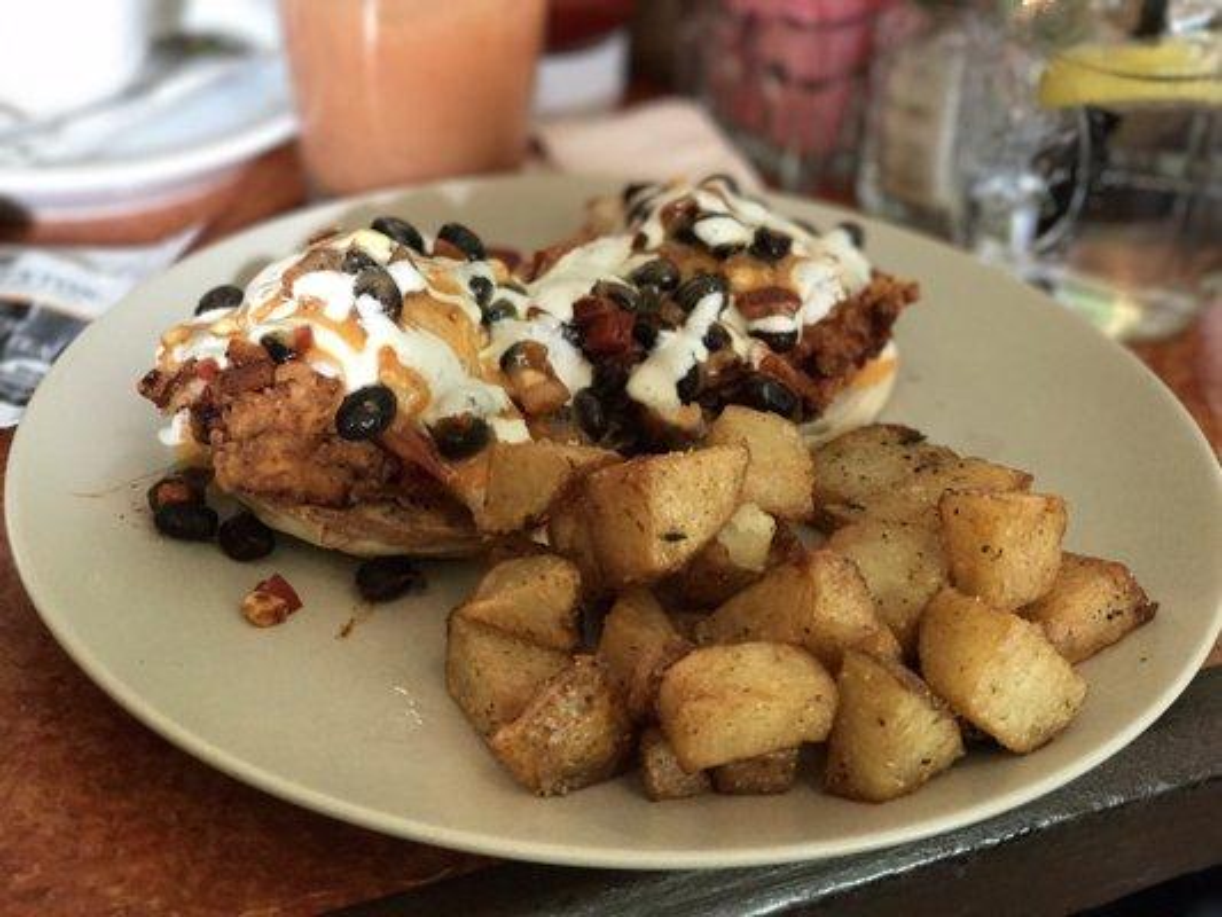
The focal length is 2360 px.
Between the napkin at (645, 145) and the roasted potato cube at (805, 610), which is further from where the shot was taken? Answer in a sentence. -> Comparing the roasted potato cube at (805, 610) with the napkin at (645, 145), the object at greater depth is the napkin.
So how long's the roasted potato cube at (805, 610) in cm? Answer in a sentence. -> Along its longest axis, the roasted potato cube at (805, 610) measures 3.5 centimetres.
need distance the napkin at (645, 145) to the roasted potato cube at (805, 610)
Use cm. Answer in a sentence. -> The 3D distance between the napkin at (645, 145) and the roasted potato cube at (805, 610) comes to 32.2 centimetres.
